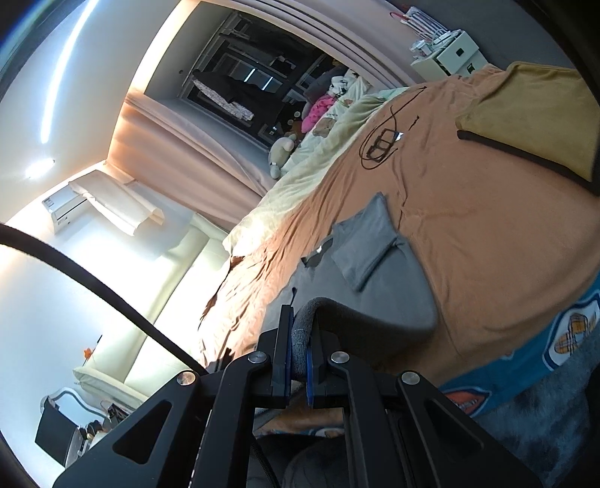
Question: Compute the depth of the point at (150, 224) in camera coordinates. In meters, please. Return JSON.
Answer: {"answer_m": 1.830}

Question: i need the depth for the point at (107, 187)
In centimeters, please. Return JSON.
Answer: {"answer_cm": 153.1}

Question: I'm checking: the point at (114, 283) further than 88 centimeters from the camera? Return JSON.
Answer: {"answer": true}

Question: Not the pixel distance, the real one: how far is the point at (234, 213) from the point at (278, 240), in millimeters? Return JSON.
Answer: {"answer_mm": 1084}

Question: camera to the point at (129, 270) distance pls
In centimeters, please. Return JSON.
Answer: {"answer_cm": 142.2}

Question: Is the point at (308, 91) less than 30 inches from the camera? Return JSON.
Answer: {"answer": false}

